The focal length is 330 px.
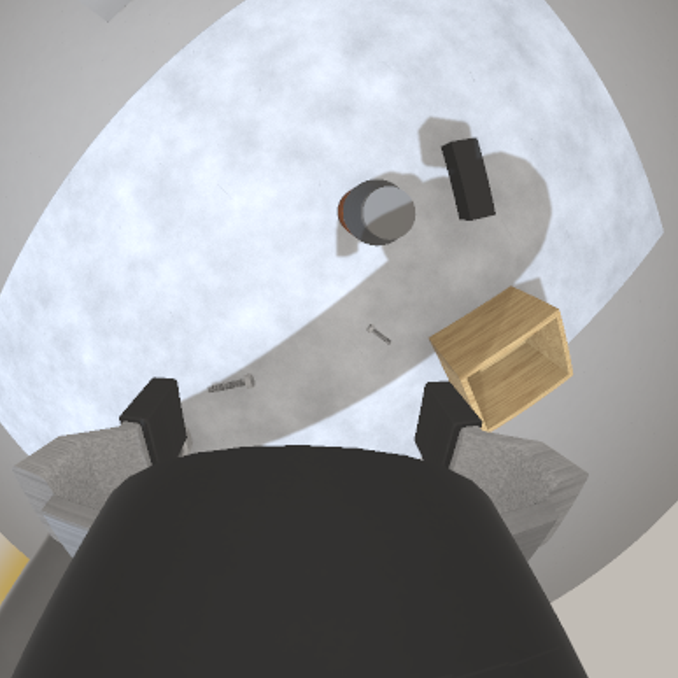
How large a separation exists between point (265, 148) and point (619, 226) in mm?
441

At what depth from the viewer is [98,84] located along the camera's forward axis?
67.7cm

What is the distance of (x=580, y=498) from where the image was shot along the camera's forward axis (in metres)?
1.59

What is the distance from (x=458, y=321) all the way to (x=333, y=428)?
0.18 metres

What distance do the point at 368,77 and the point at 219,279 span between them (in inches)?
9.74

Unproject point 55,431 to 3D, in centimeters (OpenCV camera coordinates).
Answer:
(-44.4, 16.7, 38.1)

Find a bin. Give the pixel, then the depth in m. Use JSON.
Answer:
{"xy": [515, 368], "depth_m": 0.330}

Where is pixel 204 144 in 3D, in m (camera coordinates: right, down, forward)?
(-0.126, -0.183, 0.257)

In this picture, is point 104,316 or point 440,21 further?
point 104,316

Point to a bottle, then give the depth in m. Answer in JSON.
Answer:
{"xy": [377, 212], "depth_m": 0.172}

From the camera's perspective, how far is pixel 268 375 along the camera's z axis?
1.151 feet

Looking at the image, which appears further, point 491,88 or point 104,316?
point 104,316

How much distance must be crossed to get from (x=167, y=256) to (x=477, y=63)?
1.256 feet

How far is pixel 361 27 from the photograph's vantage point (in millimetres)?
220

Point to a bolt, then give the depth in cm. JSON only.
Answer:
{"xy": [233, 384], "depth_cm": 34.1}

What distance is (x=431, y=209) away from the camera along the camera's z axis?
0.967ft

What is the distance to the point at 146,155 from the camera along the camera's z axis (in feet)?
0.84

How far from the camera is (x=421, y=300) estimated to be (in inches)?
12.93

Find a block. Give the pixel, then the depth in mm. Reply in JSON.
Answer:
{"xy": [468, 179], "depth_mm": 260}

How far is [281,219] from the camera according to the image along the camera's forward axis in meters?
0.29

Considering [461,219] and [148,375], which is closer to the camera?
[461,219]
